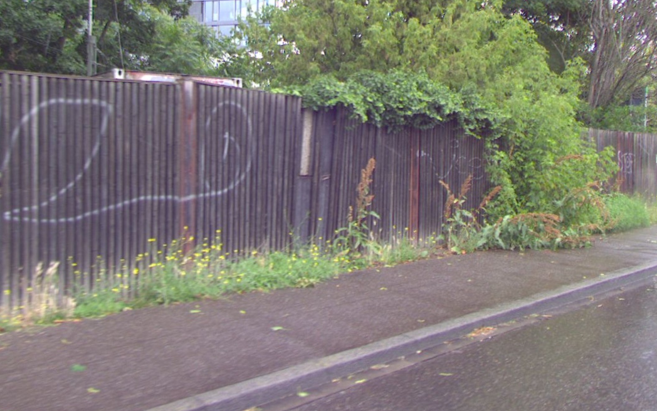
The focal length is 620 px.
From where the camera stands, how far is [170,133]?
604 centimetres

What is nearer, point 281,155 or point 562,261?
point 281,155

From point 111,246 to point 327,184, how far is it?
3014mm

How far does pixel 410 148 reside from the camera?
913cm

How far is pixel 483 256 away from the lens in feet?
28.6

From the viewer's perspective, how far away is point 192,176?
6332 millimetres

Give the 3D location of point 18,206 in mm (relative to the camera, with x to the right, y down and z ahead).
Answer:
(-2590, 19, 5007)

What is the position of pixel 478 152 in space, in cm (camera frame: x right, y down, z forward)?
(246, -86, 1053)

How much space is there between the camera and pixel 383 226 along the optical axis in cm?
878

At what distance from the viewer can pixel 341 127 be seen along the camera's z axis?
7801 mm

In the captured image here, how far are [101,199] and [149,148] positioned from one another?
68cm

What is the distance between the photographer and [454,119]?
32.6ft

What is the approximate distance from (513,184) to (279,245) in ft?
15.9

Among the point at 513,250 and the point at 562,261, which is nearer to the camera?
the point at 562,261

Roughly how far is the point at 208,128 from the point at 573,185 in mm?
7092

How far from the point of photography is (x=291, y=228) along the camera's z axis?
7474 mm

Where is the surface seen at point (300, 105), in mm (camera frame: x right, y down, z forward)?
(-331, -1144, 7311)

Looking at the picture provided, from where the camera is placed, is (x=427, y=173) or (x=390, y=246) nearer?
(x=390, y=246)

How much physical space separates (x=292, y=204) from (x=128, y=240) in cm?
221

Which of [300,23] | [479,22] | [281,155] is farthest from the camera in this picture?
[300,23]

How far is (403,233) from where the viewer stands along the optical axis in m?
9.09

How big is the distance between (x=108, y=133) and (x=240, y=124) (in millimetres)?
1597

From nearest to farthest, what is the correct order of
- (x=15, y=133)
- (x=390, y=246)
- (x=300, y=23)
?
(x=15, y=133) < (x=390, y=246) < (x=300, y=23)
